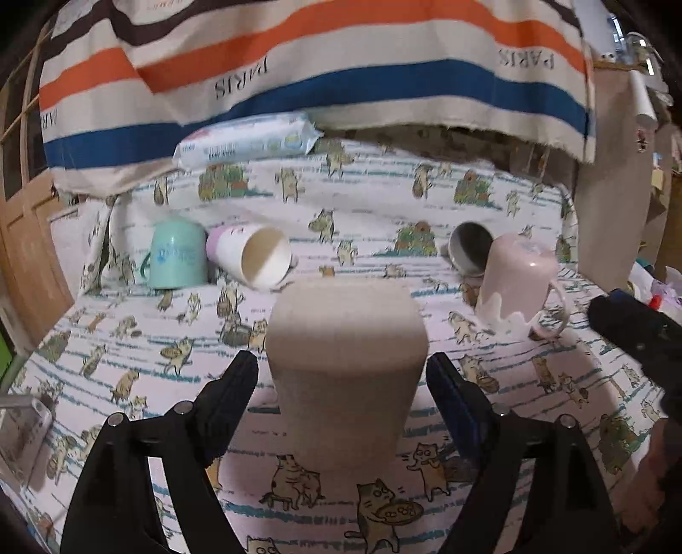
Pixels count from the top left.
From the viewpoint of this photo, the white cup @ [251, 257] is 34.1 centimetres away.
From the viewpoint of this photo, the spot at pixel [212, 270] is 35.0 centimetres away.
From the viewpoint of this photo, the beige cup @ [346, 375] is 8.7 centimetres away.
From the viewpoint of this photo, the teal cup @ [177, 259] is 29.0 centimetres away.
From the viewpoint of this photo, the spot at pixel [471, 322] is 25.8 centimetres away.
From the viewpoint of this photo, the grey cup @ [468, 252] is 38.7 centimetres away.
